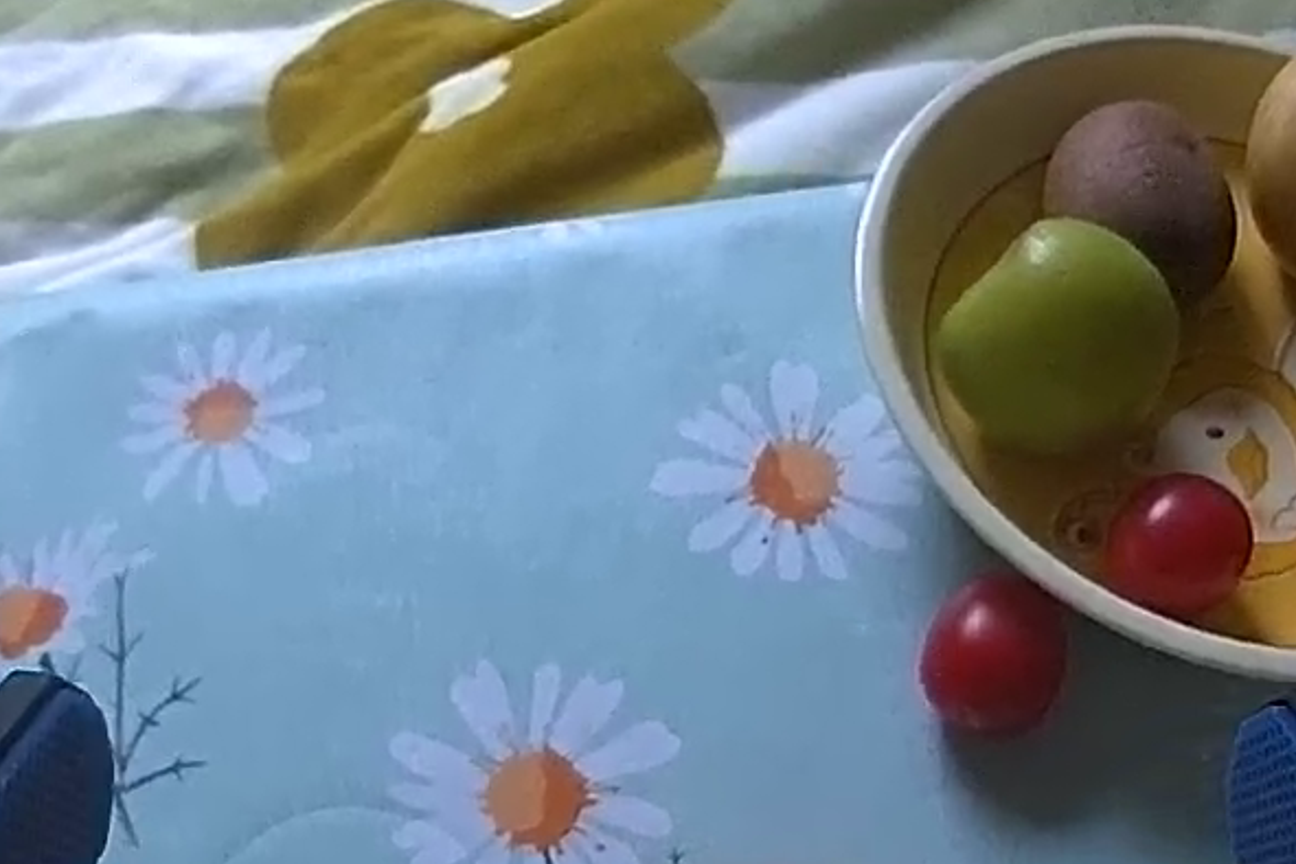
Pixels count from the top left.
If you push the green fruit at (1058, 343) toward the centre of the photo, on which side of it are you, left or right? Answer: right
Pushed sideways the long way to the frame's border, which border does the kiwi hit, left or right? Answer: left
